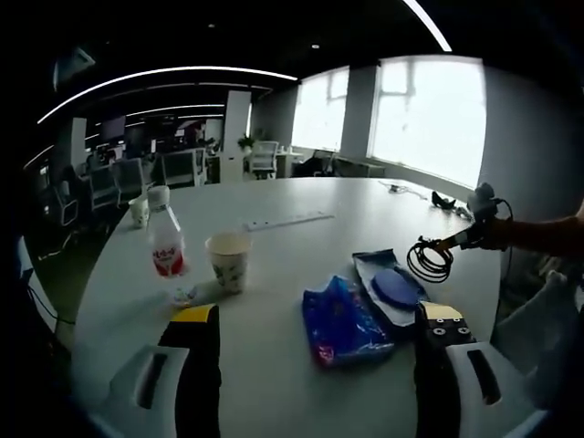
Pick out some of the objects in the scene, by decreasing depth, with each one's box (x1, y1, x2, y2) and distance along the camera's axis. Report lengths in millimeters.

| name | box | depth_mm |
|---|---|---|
| green potted plant | [238, 134, 255, 156] | 3239 |
| office chair | [249, 141, 278, 179] | 3131 |
| office chair | [312, 150, 335, 177] | 2849 |
| office chair | [161, 151, 195, 187] | 1699 |
| white power strip | [244, 211, 335, 232] | 616 |
| blue round lid | [371, 269, 418, 310] | 314 |
| paper cup | [205, 233, 252, 294] | 296 |
| blue plastic package | [302, 276, 394, 367] | 223 |
| clear plastic bottle | [147, 186, 189, 305] | 188 |

